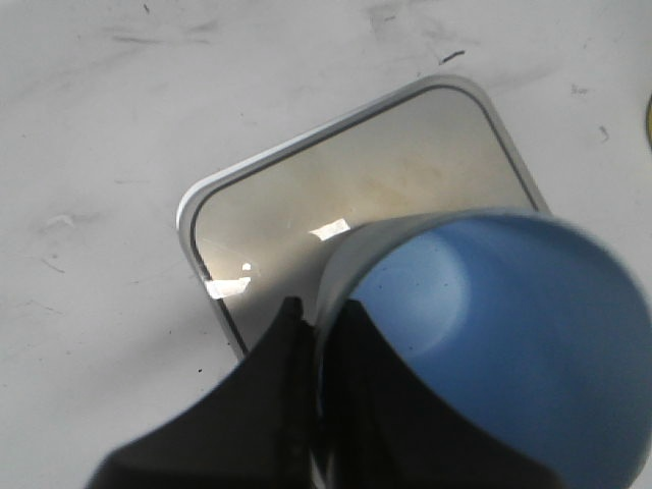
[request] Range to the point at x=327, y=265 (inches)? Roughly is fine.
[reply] 8 inches
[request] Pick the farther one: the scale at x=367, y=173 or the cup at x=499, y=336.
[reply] the scale
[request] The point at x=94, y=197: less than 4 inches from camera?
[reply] nope
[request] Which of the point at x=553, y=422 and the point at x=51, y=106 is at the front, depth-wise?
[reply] the point at x=553, y=422
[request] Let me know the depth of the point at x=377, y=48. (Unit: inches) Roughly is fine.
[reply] 10 inches
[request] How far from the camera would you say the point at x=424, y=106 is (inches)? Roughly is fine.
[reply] 8 inches
